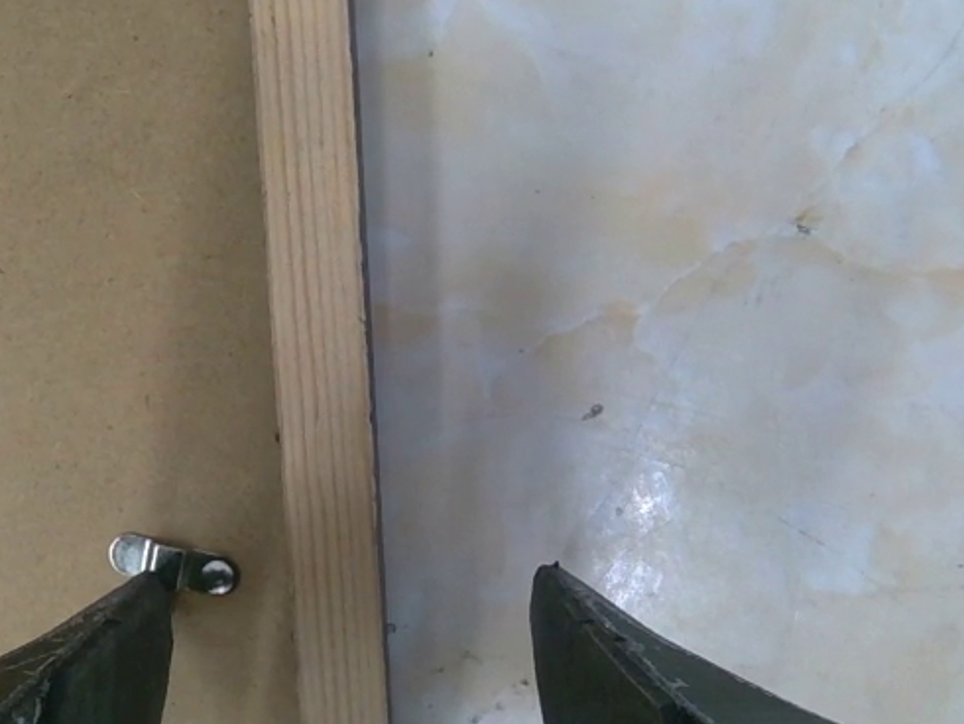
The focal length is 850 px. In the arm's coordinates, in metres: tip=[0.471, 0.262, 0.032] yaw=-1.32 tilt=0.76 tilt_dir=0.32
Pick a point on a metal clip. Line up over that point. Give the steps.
Metal clip: at (201, 571)
Spot straight below the gripper: (349, 585)
Offset right in the image ≈ -0.026 m
Offset up in the image ≈ 0.002 m
Image right, in the arm's axes = (cos(yaw), sin(yaw)) = (cos(-1.32), sin(-1.32)) = (0.248, -0.969)
Image up, in the arm's axes = (-sin(yaw), cos(yaw)) = (0.969, 0.248)
Move = offset right * image right + offset up * image up = -0.026 * (0.248, -0.969) + 0.002 * (0.969, 0.248) = (-0.005, 0.026) m
Goal = tip + move = (0.471, 0.262) + (-0.005, 0.026) = (0.466, 0.288) m
Distance to move = sqrt((-0.005)^2 + 0.026^2) = 0.026 m
Lined up before moving (within 0.02 m)? 0.026 >= 0.02, so no
